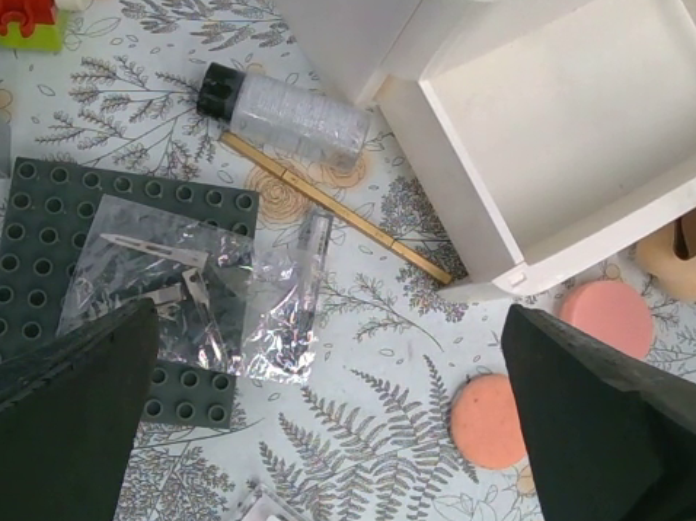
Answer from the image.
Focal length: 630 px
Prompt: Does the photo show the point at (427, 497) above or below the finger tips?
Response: below

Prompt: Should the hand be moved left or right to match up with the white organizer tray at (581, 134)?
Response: right

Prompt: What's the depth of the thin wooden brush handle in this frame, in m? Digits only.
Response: 0.349

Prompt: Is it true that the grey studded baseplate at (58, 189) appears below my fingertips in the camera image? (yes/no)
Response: no

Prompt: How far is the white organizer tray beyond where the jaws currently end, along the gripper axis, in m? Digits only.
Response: 0.229

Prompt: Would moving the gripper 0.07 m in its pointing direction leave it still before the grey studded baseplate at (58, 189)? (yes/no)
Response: yes

